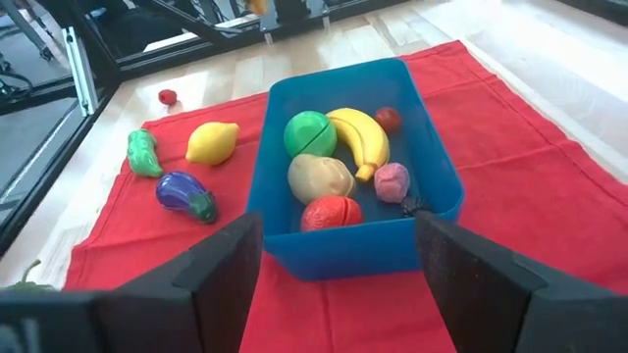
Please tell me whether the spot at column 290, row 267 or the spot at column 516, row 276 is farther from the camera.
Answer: the spot at column 290, row 267
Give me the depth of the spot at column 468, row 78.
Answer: 35.1 centimetres
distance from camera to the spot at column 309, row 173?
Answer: 25.3 centimetres
